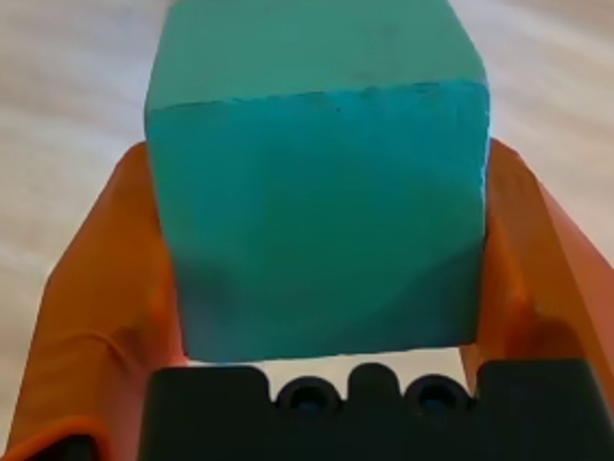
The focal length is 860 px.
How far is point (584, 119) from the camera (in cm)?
19.5
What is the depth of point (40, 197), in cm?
20.1
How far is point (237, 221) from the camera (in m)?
0.104
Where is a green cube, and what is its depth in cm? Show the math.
Position in the image: (320, 162)
Opposite edges: (154, 181), (487, 153)
Size in pixels = √((487 − 154)² + (181 − 153)²) = 334 px
Physical size ≈ 3.9 cm
Distance from the camera = focal length × physical size ÷ size in pixels = 860 × 3.9 ÷ 334 = 10.0 cm
